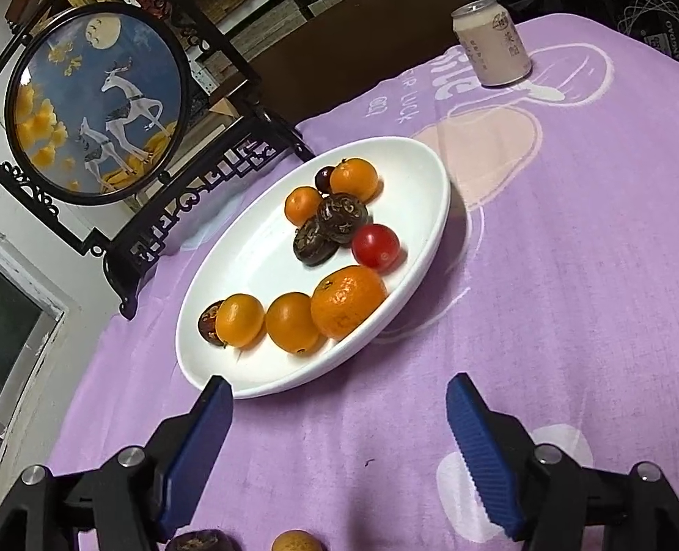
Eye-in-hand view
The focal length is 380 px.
sensor-to-point at (316, 399) distance:
217 mm.
the point at (613, 375) → the point at (579, 313) length:
37 mm.
distance from camera to the point at (93, 415):
395 mm.
straight-line distance the point at (521, 63) to the point at (93, 415):
659 mm.
